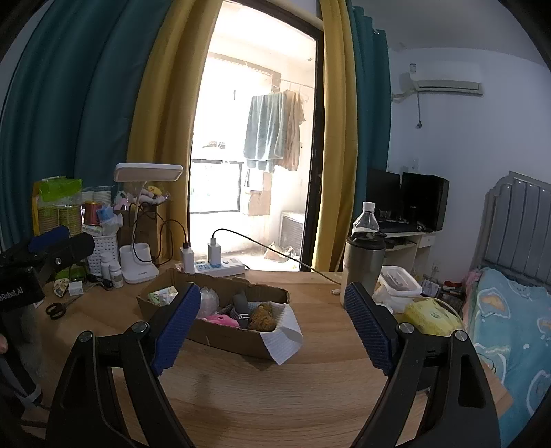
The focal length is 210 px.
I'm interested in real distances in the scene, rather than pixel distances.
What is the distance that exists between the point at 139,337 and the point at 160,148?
72.3 cm

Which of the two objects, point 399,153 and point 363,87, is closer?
point 363,87

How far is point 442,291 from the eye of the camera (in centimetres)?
145.2

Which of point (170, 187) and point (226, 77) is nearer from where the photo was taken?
point (170, 187)

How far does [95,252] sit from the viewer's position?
1.329 feet

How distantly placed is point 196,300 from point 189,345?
0.869ft

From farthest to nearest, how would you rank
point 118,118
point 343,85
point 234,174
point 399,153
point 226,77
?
point 234,174 > point 399,153 > point 226,77 > point 343,85 > point 118,118

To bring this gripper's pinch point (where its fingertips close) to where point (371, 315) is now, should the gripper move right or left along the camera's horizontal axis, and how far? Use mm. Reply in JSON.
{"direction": "right", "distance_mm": 44}

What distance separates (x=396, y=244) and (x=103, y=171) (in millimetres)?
1651

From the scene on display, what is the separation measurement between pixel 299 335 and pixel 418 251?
1739mm

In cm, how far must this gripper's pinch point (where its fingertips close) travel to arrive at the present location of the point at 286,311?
18.9

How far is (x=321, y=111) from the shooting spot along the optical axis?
1193 mm

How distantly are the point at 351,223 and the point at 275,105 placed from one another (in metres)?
1.227

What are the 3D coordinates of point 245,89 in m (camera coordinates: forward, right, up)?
(1.727, -0.257, 1.302)

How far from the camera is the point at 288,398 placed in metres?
0.213

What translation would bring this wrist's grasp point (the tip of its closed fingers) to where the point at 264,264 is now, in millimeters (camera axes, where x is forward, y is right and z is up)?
(2168, -80, -391)

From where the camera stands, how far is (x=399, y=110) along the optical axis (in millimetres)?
1714

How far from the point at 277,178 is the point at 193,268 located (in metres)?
1.606

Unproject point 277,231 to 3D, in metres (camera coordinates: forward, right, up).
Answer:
(2.464, 0.064, -0.066)

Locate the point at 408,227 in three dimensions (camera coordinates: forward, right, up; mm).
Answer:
(1339, 1009, -14)

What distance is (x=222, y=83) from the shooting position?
1630mm

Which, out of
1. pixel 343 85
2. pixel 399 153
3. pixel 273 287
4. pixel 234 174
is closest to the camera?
pixel 273 287

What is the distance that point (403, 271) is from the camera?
0.526 metres

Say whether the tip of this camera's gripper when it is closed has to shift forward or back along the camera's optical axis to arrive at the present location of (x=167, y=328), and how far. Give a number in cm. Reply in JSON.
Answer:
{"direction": "back", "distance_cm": 5.6}

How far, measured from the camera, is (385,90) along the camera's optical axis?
128.9 centimetres

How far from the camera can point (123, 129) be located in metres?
0.573

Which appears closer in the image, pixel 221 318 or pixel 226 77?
pixel 221 318
